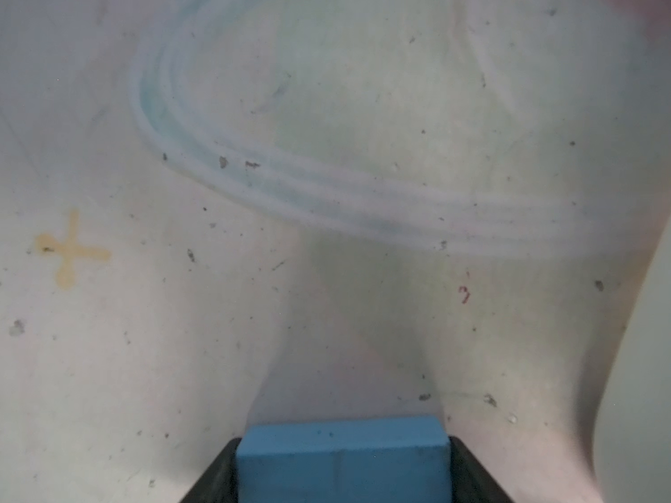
Operator: Estimate depth: the blue block @ [343, 476].
Robot: 7.7 cm.
Operator: Based on this photo, what's the distance between the blue block @ [343, 476] and point [350, 478]?
Robot: 0.2 cm.
Operator: Distance of point [304, 287] from the lens?
Robot: 9.7 cm.
Operator: What's the range from the camera to point [356, 160]?
Robot: 9.7 cm.
Operator: How far away does point [350, 478] sit from the point where this was shot?
Robot: 7.6 cm.
